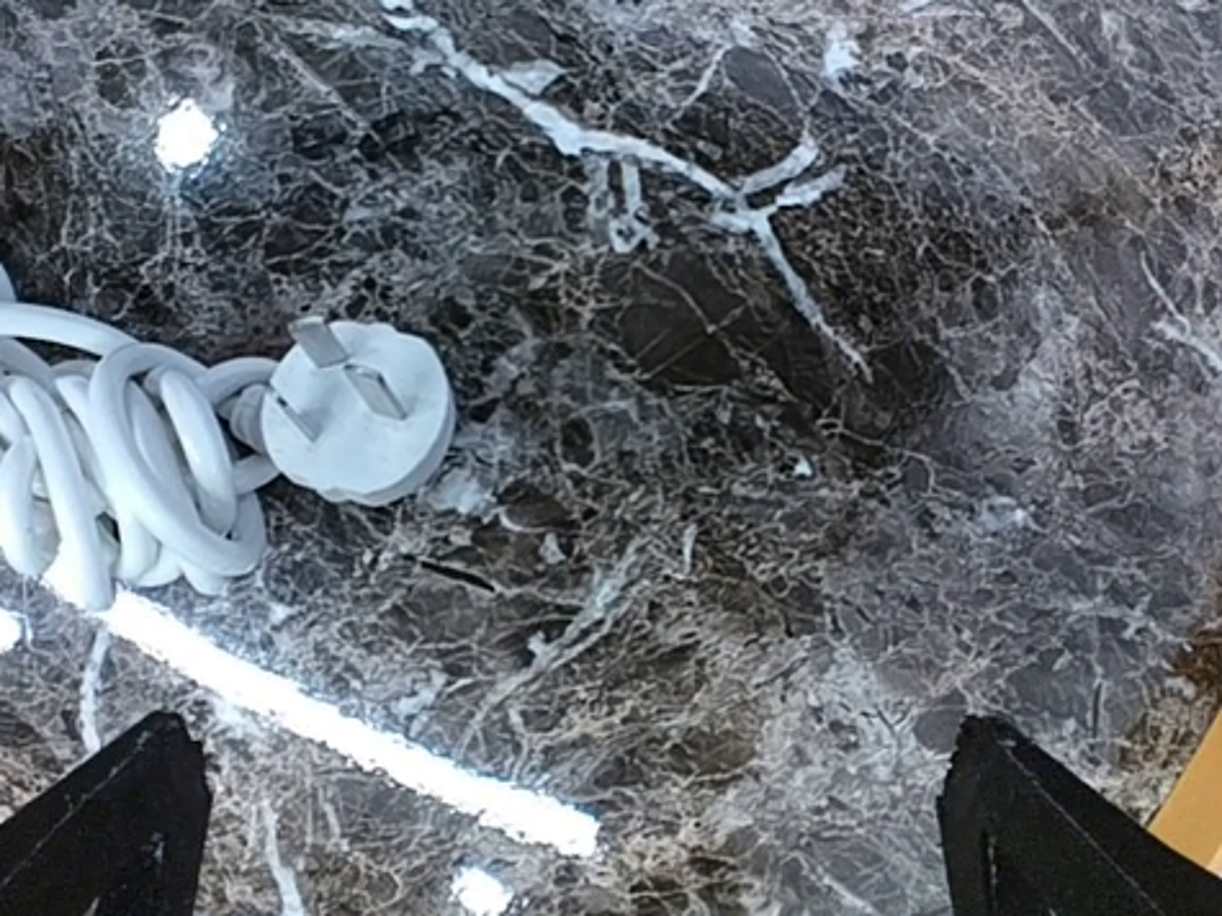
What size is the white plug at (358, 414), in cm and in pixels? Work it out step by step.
Physical size ≈ 3.3 cm
Opposite edges: (325, 498), (393, 328)
Apparent size = √((393 - 325)² + (498 - 328)²) = 183 px
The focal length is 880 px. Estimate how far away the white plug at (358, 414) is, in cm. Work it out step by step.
Depth = focal length × physical size / apparent size = 880 × 3.3 / 183 = 15.9 cm
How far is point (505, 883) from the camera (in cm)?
18.8
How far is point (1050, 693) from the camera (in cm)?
19.7
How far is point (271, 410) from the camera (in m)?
0.153
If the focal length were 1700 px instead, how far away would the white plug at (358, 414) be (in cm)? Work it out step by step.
Depth = focal length × physical size / apparent size = 1700 × 3.3 / 183 = 30.7 cm
